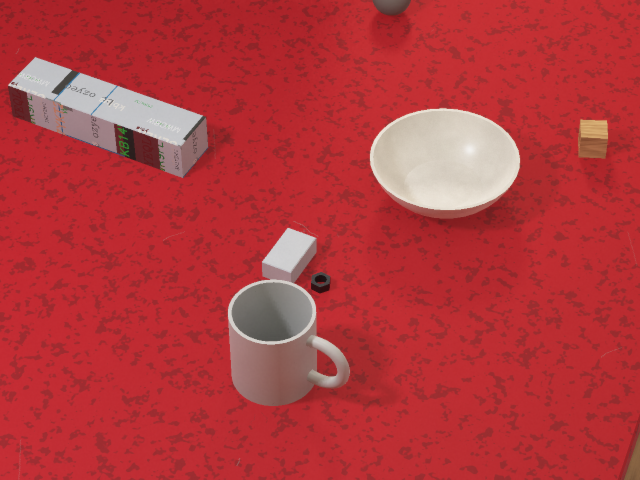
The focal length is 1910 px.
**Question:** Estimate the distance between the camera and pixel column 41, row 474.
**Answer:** 1.52m

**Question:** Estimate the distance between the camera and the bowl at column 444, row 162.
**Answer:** 1.76m

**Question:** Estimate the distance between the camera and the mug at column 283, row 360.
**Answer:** 1.53m

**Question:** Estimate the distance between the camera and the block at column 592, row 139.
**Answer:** 1.76m

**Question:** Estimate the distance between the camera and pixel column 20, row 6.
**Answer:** 1.94m

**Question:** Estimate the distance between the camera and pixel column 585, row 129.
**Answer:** 1.76m

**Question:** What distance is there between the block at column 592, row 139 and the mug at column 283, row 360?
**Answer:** 0.41m

